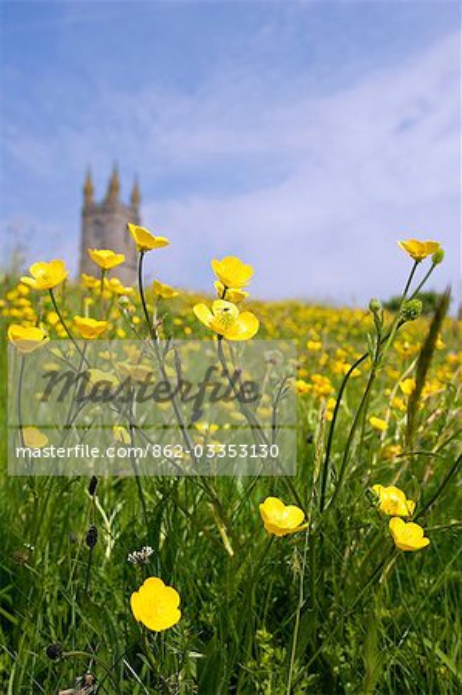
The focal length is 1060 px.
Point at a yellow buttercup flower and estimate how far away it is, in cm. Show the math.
Location: (227, 320)
Opposite edges: (193, 308), (257, 331)
Size in the image = √((257 − 193)² + (331 − 308)²) = 68 px
Actual size ≈ 2.6 cm
Depth = focal length × actual size / size in the image = 1060 × 2.6 / 68 = 40.5 cm
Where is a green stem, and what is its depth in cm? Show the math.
Location: (142, 300)
Opposite edges: (139, 252), (155, 340)
Size in the image = √((155 − 139)² + (340 − 252)²) = 89 px
Actual size ≈ 3.4 cm
Depth = focal length × actual size / size in the image = 1060 × 3.4 / 89 = 40.5 cm
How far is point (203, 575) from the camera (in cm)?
47.1
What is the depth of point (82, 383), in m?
0.44
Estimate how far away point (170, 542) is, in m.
0.46
